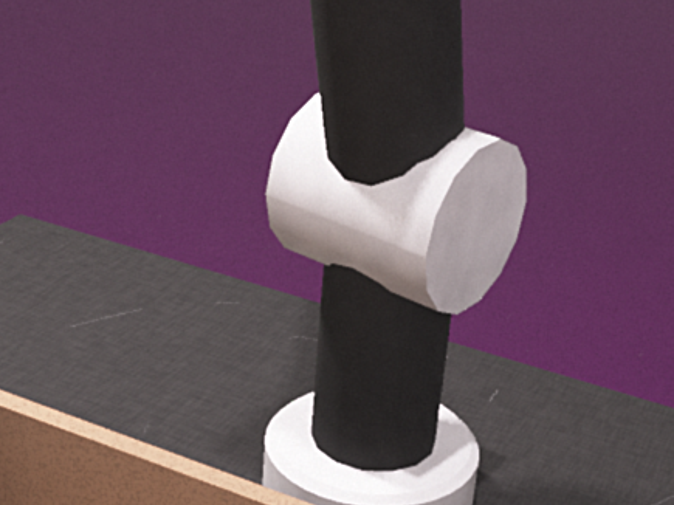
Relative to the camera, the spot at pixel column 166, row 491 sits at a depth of 54.9 centimetres.
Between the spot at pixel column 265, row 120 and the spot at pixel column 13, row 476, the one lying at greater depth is the spot at pixel column 265, row 120.
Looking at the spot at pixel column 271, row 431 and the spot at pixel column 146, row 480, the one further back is the spot at pixel column 271, row 431.
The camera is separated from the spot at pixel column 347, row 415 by 61.3 centimetres.
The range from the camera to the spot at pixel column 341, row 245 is 57.4 centimetres.
